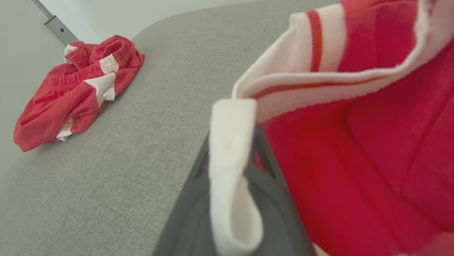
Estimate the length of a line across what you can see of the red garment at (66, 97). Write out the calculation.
True size: about 18.8 cm
Edges: (20, 147), (123, 37)
Size in pixels = sqrt((123 - 20)^2 + (147 - 37)^2) = 151 px
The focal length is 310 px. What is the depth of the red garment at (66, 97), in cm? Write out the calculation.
Distance from the camera = focal length * true size / size in pixels = 310 * 18.8 / 151 = 38.6 cm
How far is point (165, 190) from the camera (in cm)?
23.4
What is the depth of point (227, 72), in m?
0.30
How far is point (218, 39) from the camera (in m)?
0.37
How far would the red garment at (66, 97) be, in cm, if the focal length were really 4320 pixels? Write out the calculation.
Distance from the camera = focal length * true size / size in pixels = 4320 * 18.8 / 151 = 537.9 cm
